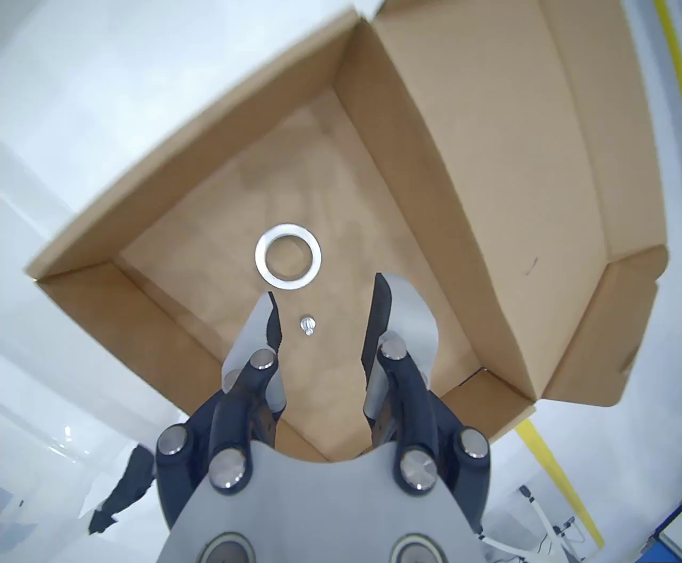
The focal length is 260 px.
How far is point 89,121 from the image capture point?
0.162 meters

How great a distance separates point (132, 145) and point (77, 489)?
1.104ft

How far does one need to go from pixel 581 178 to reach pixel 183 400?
0.369 meters

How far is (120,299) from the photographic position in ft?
0.555

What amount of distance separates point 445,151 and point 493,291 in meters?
0.102

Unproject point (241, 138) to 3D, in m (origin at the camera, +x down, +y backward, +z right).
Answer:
(-0.085, -0.156, -0.059)

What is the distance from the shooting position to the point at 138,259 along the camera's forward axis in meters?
0.185

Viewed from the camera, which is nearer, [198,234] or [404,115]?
[404,115]

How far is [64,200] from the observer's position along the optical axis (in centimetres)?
17.2

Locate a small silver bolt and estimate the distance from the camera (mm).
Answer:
[308,324], 224 mm

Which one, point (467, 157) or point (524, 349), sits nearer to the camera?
point (467, 157)

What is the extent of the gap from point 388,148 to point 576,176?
183mm

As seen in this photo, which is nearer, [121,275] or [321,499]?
[321,499]

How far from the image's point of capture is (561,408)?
1.306 meters

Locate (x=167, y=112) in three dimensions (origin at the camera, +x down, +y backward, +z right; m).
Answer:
(-0.114, -0.170, -0.117)

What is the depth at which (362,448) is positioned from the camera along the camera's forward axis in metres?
0.278

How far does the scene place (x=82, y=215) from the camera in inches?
4.59

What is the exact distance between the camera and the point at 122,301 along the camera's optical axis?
0.170 meters

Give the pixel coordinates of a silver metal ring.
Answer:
(289, 257)
